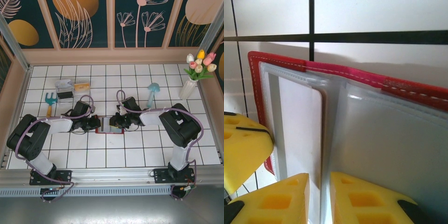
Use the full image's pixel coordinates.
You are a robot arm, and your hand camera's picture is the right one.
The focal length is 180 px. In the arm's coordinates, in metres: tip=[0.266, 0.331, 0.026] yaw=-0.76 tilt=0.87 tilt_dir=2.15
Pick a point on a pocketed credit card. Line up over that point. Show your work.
Pocketed credit card: pixel (299, 135)
Spot straight below the gripper: (319, 181)
Offset right in the image ≈ -0.016 m
Offset up in the image ≈ 0.021 m
Image right, in the arm's axes = (cos(yaw), sin(yaw)) = (cos(-0.76), sin(-0.76)) = (0.725, -0.689)
Image up, in the arm's axes = (-sin(yaw), cos(yaw)) = (0.689, 0.725)
Move = offset right × image right + offset up × image up = -0.016 × (0.725, -0.689) + 0.021 × (0.689, 0.725) = (0.003, 0.026) m
Goal = tip + move = (0.266, 0.331) + (0.003, 0.026) = (0.269, 0.357) m
Distance to move = √(0.003² + 0.026²) = 0.026 m
Lined up already (within 0.02 m)? 0.026 ≥ 0.02, so no
